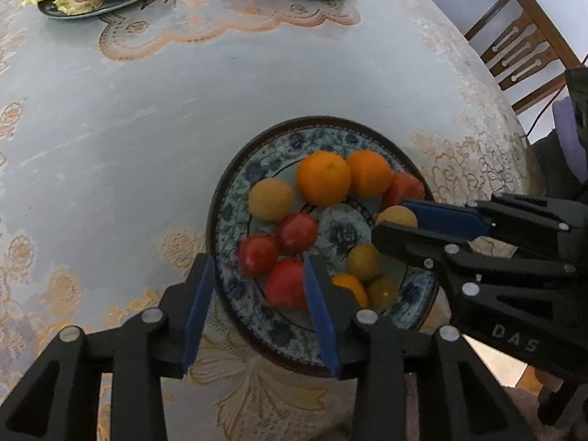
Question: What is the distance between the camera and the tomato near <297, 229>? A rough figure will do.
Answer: Close to 16 cm.

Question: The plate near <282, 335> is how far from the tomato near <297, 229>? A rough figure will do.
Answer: It comes to 7 cm.

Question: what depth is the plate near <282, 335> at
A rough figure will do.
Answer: It's 15 cm away.

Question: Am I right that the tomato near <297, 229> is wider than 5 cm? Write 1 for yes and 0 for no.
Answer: 0

